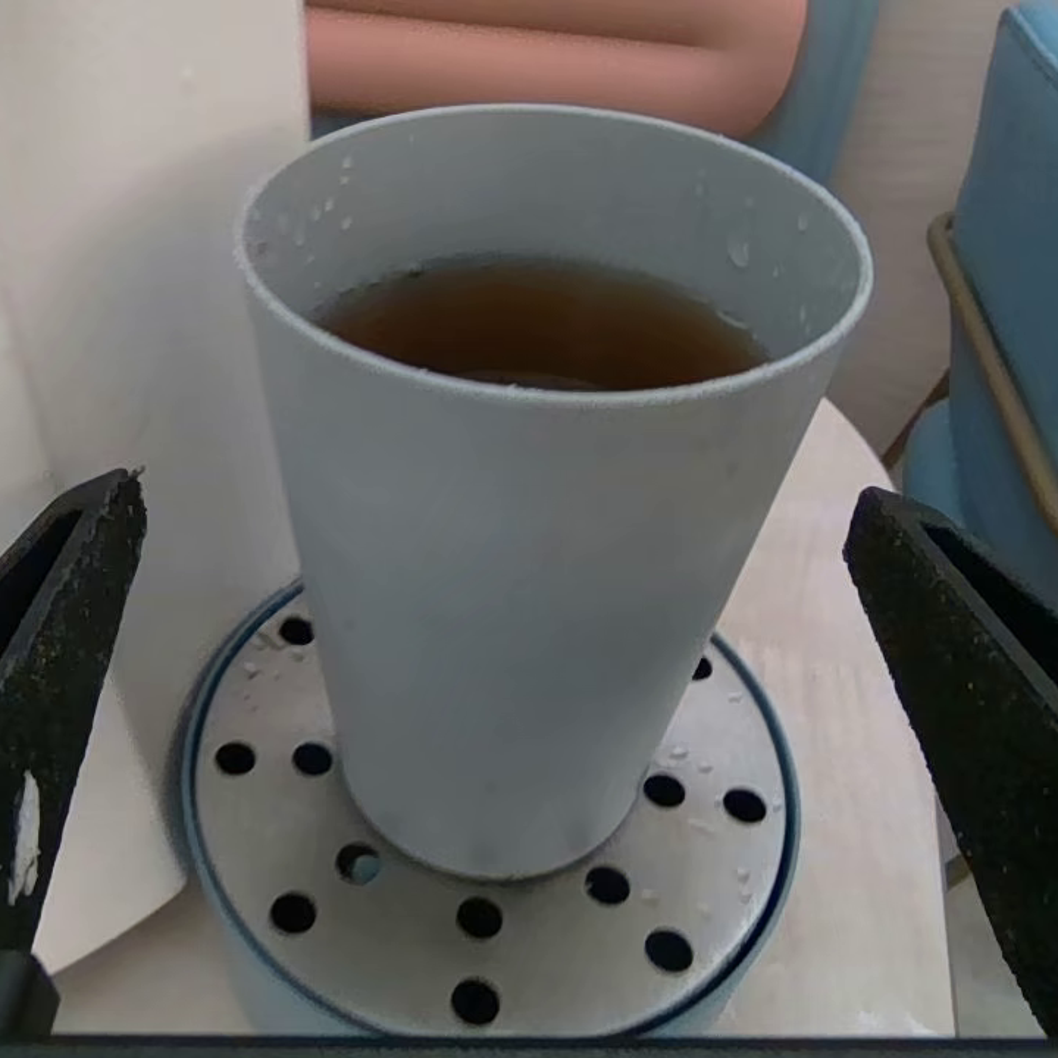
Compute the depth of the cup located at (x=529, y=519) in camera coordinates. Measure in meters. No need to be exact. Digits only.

0.11

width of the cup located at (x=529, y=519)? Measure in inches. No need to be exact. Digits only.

3

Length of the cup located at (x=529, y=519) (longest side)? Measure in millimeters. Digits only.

109

